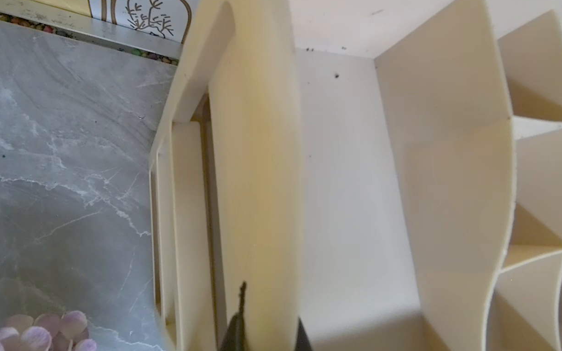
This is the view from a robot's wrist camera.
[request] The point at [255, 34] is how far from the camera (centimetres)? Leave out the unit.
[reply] 7.7
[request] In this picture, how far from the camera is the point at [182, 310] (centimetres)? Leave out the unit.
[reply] 17.0
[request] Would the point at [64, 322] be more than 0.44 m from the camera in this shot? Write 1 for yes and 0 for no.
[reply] 0
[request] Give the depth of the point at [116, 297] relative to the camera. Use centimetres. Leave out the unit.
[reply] 28.2
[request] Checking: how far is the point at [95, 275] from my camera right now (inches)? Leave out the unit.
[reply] 10.9
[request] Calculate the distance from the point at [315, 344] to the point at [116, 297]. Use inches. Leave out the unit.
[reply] 8.1
